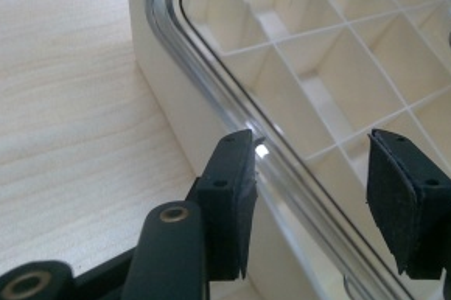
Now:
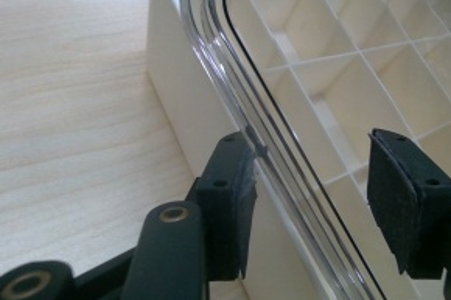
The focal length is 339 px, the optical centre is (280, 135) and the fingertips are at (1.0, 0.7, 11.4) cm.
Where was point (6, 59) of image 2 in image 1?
out of view
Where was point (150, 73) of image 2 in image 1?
[139, 62]
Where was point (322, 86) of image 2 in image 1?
[315, 61]
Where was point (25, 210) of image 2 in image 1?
[27, 200]
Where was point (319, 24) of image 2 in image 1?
out of view
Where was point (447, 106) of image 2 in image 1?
[443, 73]
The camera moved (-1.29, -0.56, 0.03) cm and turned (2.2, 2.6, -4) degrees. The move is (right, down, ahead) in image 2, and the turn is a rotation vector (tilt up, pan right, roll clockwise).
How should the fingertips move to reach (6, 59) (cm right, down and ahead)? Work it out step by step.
Match in image 1: out of view, so can't triangulate
Depth by eye ≈ 16.5 cm
Right of the camera ≈ -13.5 cm
Down from the camera ≈ -3.7 cm
Offset = (right, down, depth) − fingertips = (-13.5, -3.7, 16.5) − (1.0, 0.7, 11.4) = (-14.5, -4.4, 5.1) cm
Is that point where the fingertips would close? no
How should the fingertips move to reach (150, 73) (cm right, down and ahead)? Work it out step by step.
Match in image 1: (139, 62)
Lens distortion: small
With the camera's turn undone = (139, 62) rotated by (-2.2, -2.6, 4) degrees = (127, 64)
Parallax in x = 127 − 150 = -23 px
Pixels from centre = 127 − 280 = -153 px
Depth = (focal length × move right − pixels from centre × move ahead) ÷ parallax = (339 × (-1.29) − (-153) × 0.03) ÷ (-23) = (-437.31 − (-4.59)) ÷ (-23) = -432.72 ÷ (-23) = 18.8 cm
Right of the camera = (x − centre x) × depth ÷ focal length = (150 − 280) × 18.8 ÷ 339 = -7.2 cm
Down from the camera = (y − centre y) × depth ÷ focal length = (73 − 135) × 18.8 ÷ 339 = -3.4 cm
Offset = (right, down, depth) − fingertips = (-7.2, -3.4, 18.8) − (1.0, 0.7, 11.4) = (-8.2, -4.1, 7.4) cm
Is that point where the fingertips would close? no
